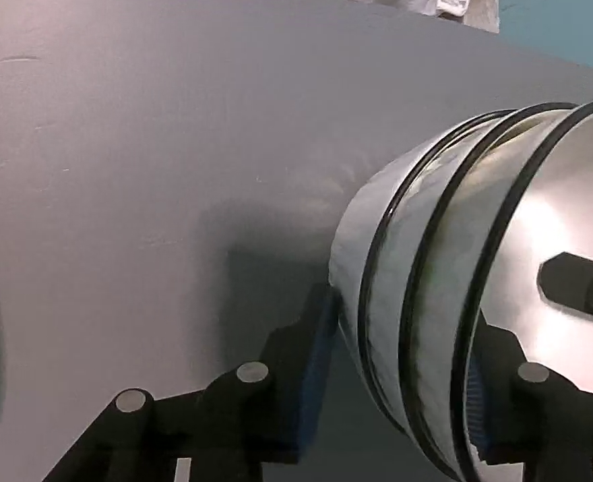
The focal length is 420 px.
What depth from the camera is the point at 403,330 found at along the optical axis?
0.09 meters

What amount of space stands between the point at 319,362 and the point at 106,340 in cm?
8.8

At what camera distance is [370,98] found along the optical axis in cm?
14.6

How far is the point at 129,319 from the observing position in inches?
5.47

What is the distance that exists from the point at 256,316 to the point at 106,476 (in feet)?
0.31

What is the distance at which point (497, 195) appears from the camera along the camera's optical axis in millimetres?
72

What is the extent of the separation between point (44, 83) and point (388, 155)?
5.17 inches

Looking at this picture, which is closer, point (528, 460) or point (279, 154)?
point (528, 460)

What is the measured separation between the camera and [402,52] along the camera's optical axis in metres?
0.15

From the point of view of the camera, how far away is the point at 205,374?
149 mm

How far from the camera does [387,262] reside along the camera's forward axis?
100mm

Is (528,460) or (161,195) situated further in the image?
(161,195)

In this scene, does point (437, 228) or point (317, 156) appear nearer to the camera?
point (437, 228)

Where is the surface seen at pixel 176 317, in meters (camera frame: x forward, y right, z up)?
(0.143, -0.044, -0.028)

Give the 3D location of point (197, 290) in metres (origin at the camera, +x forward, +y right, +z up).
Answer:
(0.144, -0.035, -0.018)

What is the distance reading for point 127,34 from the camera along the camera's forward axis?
12.0cm

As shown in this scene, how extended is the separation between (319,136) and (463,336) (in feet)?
0.31

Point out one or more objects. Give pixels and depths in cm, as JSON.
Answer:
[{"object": "matt grey table", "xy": [123, 137], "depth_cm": 12.8}]
